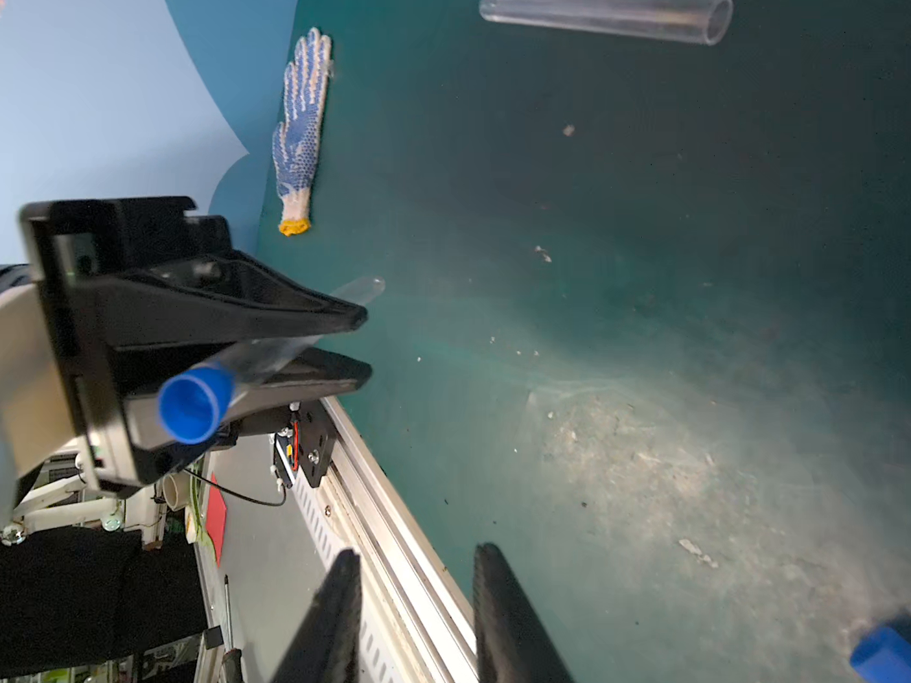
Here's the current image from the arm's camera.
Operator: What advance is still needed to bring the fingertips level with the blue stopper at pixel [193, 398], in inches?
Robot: About 1.2 in along the axis.
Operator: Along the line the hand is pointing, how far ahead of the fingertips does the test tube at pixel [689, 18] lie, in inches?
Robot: Roughly 6.2 in ahead of the tips.
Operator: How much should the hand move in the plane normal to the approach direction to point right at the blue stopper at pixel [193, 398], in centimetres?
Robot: Shift 5.6 cm left and 2.3 cm up.
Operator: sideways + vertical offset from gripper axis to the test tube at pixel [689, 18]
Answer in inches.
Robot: Move 4.6 in right and 4.5 in up.
